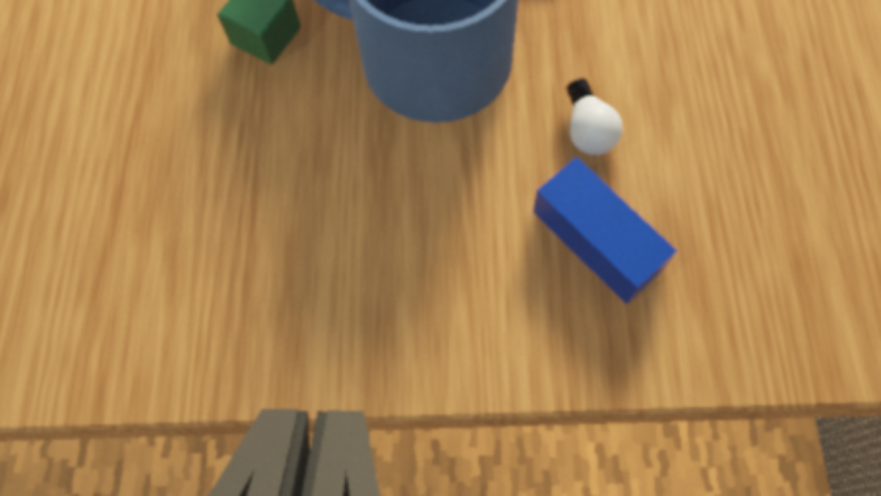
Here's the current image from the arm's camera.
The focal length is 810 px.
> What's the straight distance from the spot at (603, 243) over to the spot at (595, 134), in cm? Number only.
6
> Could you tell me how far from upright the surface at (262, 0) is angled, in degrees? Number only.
90
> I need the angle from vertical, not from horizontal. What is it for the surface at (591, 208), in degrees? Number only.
90
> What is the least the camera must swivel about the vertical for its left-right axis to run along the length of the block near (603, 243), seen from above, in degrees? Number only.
49
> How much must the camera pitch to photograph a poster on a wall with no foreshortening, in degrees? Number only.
69
